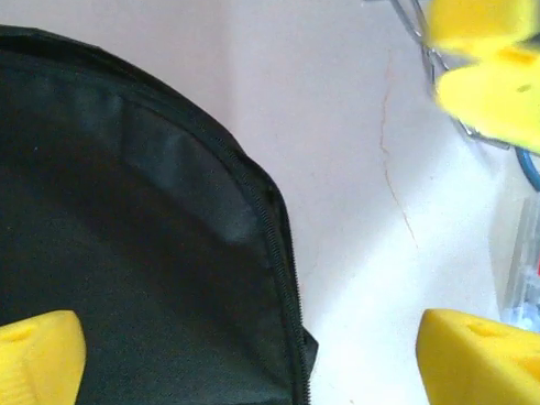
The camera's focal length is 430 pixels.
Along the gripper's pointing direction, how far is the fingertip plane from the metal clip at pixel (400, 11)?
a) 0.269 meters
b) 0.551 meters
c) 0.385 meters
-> c) 0.385 meters
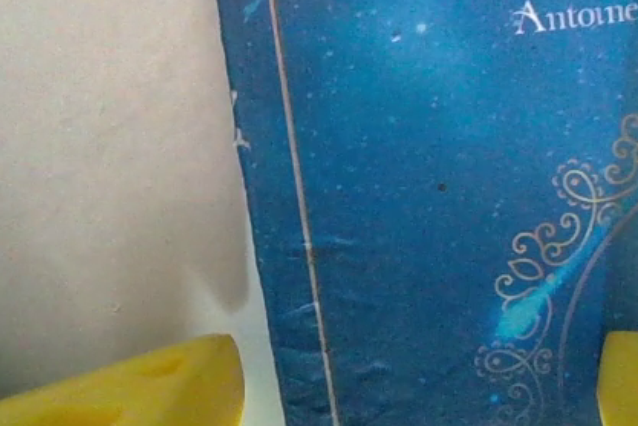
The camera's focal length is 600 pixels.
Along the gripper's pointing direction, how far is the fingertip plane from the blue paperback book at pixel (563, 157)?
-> 0.012 meters
